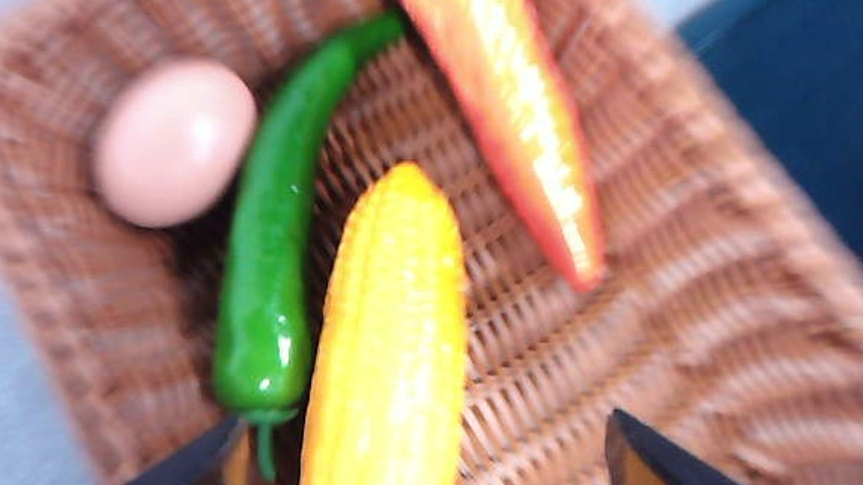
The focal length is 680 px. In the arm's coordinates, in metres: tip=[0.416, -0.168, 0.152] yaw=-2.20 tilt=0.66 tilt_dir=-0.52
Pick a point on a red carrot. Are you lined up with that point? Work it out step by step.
Red carrot: at (493, 57)
Where the gripper would land if lowered vertically: (455, 446)
Offset right in the picture ≈ 0.014 m
Offset up in the picture ≈ 0.117 m
Picture right, in the arm's axes = (cos(yaw), sin(yaw)) = (cos(-2.20), sin(-2.20)) = (-0.589, -0.808)
Picture up, in the arm's axes = (-sin(yaw), cos(yaw)) = (0.808, -0.589)
Move = offset right * picture right + offset up * picture up = 0.014 * (-0.589, -0.808) + 0.117 * (0.808, -0.589) = (0.086, -0.080) m
Goal = tip + move = (0.416, -0.168) + (0.086, -0.080) = (0.502, -0.248) m
Distance to move = sqrt(0.086^2 + (-0.080)^2) = 0.117 m
Lined up (within 0.02 m)? 0.117 >= 0.02, so no
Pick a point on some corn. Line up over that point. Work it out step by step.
Corn: at (381, 418)
Where the gripper would land if lowered vertically: (455, 446)
Offset right in the picture ≈ -0.020 m
Offset up in the picture ≈ 0.007 m
Picture right, in the arm's axes = (cos(yaw), sin(yaw)) = (cos(-2.20), sin(-2.20)) = (-0.589, -0.808)
Picture up, in the arm's axes = (-sin(yaw), cos(yaw)) = (0.808, -0.589)
Move = offset right * picture right + offset up * picture up = -0.020 * (-0.589, -0.808) + 0.007 * (0.808, -0.589) = (0.017, 0.012) m
Goal = tip + move = (0.416, -0.168) + (0.017, 0.012) = (0.433, -0.156) m
Distance to move = sqrt(0.017^2 + 0.012^2) = 0.021 m
Lined up already (within 0.02 m)? 0.021 >= 0.02, so no
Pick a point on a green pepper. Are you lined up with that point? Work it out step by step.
Green pepper: at (275, 253)
Where the gripper would land if lowered vertically: (455, 446)
Offset right in the picture ≈ -0.056 m
Offset up in the picture ≈ 0.060 m
Picture right, in the arm's axes = (cos(yaw), sin(yaw)) = (cos(-2.20), sin(-2.20)) = (-0.589, -0.808)
Picture up, in the arm's axes = (-sin(yaw), cos(yaw)) = (0.808, -0.589)
Move = offset right * picture right + offset up * picture up = -0.056 * (-0.589, -0.808) + 0.060 * (0.808, -0.589) = (0.081, 0.010) m
Goal = tip + move = (0.416, -0.168) + (0.081, 0.010) = (0.497, -0.158) m
Distance to move = sqrt(0.081^2 + 0.010^2) = 0.082 m
Lined up (within 0.02 m)? 0.082 >= 0.02, so no
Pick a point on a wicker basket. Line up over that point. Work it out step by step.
Wicker basket: at (689, 298)
Where the gripper would land if lowered vertically: (455, 446)
Offset right in the picture ≈ 0.073 m
Offset up in the picture ≈ 0.046 m
Picture right, in the arm's axes = (cos(yaw), sin(yaw)) = (cos(-2.20), sin(-2.20)) = (-0.589, -0.808)
Picture up, in the arm's axes = (-sin(yaw), cos(yaw)) = (0.808, -0.589)
Move = offset right * picture right + offset up * picture up = 0.073 * (-0.589, -0.808) + 0.046 * (0.808, -0.589) = (-0.006, -0.086) m
Goal = tip + move = (0.416, -0.168) + (-0.006, -0.086) = (0.410, -0.254) m
Distance to move = sqrt((-0.006)^2 + (-0.086)^2) = 0.086 m
Lined up already (within 0.02 m)? 0.086 >= 0.02, so no
